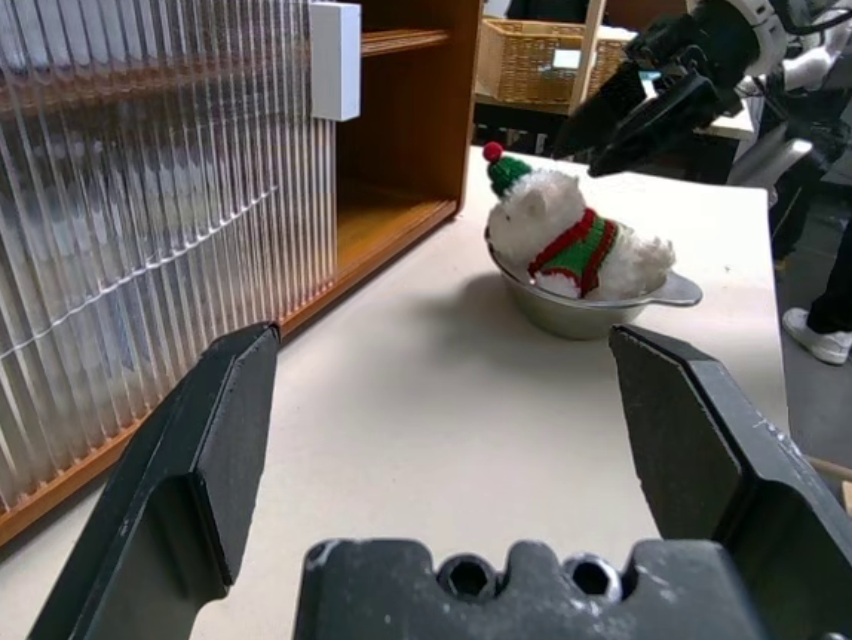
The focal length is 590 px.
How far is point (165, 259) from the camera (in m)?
0.27
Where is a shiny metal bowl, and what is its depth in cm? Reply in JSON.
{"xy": [567, 318], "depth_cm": 36.2}
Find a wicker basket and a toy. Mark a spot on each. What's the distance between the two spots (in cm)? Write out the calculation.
Wicker basket: at (518, 51), depth ≈ 109.7 cm
Toy: at (578, 253), depth ≈ 38.0 cm
Offset across the image ≈ 47.0 cm
Depth offset = 109.7 − 38.0 = 71.7 cm
Straight-line distance = √(offset across the image² + depth offset²) = √(47.0² + 71.7²) = 85.7 cm
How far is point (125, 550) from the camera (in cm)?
6.1
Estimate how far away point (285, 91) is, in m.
0.31
